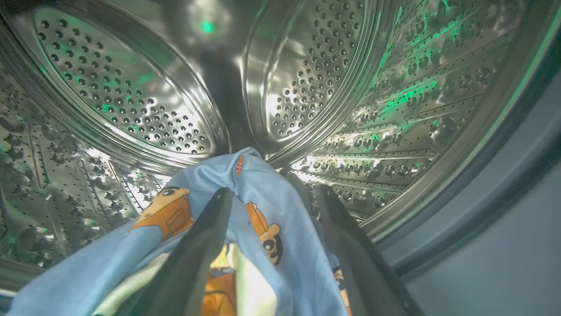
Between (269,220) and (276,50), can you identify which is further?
(276,50)

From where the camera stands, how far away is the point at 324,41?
0.309 m

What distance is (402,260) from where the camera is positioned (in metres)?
0.123

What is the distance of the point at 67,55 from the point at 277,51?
0.289m

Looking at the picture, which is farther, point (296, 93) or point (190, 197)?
point (296, 93)

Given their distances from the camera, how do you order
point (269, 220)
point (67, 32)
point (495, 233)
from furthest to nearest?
point (67, 32), point (269, 220), point (495, 233)

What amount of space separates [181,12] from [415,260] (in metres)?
0.355

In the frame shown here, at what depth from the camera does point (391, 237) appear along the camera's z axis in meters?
0.133

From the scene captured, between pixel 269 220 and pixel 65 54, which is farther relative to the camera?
pixel 65 54

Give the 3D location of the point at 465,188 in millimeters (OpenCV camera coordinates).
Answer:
(89, 9, 101)

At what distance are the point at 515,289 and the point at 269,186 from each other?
0.136 meters

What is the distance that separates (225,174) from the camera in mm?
173

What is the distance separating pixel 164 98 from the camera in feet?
1.051

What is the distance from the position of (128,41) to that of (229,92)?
145 millimetres

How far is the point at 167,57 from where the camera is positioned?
0.954 feet

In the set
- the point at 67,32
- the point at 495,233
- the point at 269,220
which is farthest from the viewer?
the point at 67,32

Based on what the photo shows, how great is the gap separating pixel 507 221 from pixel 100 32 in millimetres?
422

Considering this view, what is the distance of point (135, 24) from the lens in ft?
0.853

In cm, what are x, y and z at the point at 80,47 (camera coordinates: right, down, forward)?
(-26.8, -16.2, 26.2)

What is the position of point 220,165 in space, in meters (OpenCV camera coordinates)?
(-0.053, -0.003, 0.179)

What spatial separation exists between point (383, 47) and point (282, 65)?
14.2 cm

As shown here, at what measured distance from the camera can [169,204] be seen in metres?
0.145

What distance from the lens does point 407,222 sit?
12.6 cm
